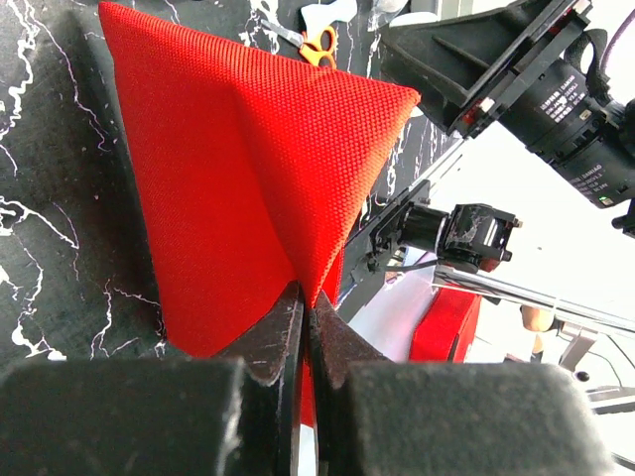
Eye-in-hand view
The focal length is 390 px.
camera depth of pixel [279, 82] (cm) ... 11.8
straight-line distance the red pouch at [248, 169] to pixel [222, 41] (cm) ... 4.7
the red pouch at [248, 169] camera depth (cm) ... 13.3
farther one between pixel [420, 238] and pixel [41, 356] ... pixel [420, 238]
farther from camera (pixel [222, 41] vs pixel [195, 259]) ... pixel [195, 259]
